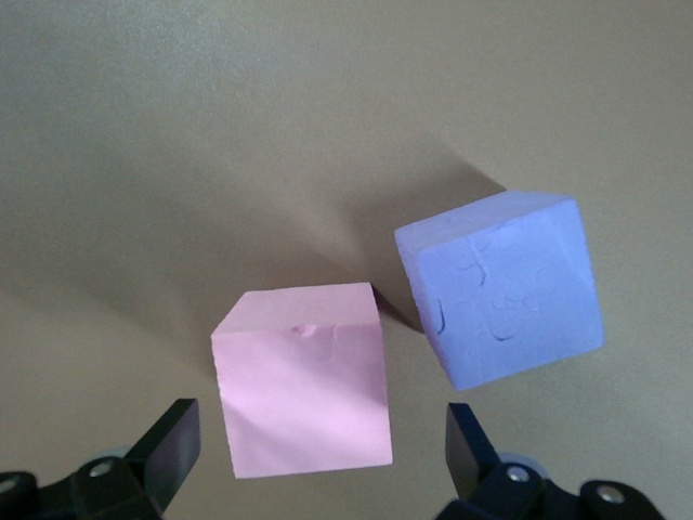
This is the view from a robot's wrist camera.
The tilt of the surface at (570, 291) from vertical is 88 degrees.
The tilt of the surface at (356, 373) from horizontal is 2 degrees.
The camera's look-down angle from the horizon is 79 degrees.
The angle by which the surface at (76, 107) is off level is 0 degrees.
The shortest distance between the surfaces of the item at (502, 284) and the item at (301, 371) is 1.5 cm.
